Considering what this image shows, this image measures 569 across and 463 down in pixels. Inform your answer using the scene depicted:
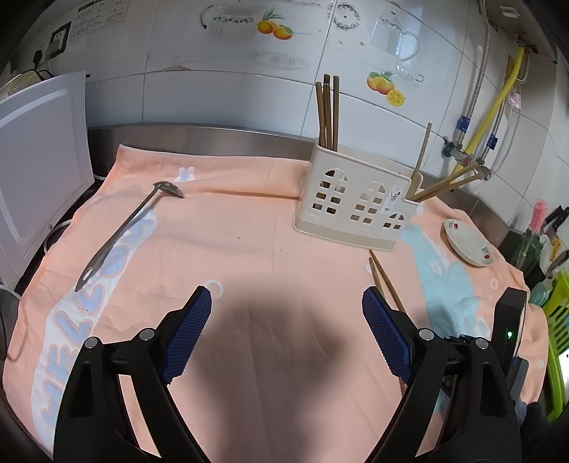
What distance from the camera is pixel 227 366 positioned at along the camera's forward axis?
0.570 feet

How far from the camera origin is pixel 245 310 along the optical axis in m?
0.23

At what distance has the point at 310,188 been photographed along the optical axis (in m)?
0.31

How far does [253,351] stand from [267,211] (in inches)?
9.56

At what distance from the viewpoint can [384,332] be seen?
0.09 metres

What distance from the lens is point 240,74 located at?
12.42 inches

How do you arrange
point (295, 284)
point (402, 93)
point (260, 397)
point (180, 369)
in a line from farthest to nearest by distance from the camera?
point (402, 93), point (295, 284), point (260, 397), point (180, 369)

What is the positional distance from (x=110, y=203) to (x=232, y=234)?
0.719 feet

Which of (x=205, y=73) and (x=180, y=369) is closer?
(x=180, y=369)

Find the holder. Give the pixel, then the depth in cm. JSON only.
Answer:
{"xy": [356, 203], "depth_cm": 31.4}

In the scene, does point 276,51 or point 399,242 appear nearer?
point 276,51

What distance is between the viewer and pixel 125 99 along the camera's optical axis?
0.29 metres

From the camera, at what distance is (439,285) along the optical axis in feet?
1.07

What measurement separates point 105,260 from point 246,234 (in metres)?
0.21

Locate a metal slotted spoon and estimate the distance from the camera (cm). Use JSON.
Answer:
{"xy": [125, 228], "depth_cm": 25.4}

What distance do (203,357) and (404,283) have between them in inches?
12.20

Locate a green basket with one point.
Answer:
[558,338]

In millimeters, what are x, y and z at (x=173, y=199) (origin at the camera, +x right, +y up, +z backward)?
(-190, 51, -332)

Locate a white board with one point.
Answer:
[36,150]

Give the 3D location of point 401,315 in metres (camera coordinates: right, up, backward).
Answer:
(0.052, -0.039, -0.084)

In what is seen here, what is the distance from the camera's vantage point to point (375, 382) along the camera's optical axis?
182mm
